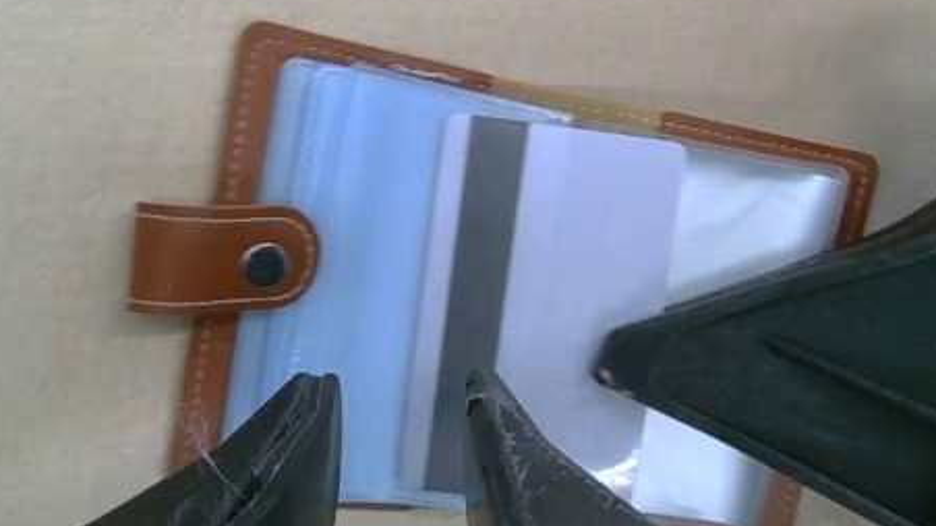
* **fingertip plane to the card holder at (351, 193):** 54 mm
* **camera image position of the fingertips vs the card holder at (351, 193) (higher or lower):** lower
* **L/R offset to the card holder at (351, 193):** left: 12 mm
